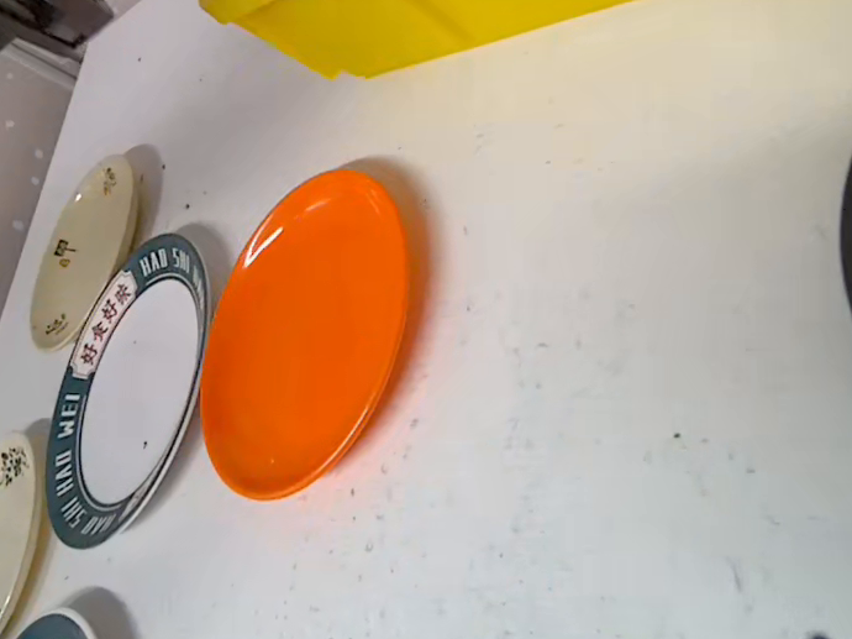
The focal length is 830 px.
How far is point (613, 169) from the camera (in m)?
0.31
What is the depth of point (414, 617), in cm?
30.6
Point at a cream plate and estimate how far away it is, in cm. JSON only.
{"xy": [94, 226], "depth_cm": 67.0}
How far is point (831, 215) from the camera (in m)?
0.25
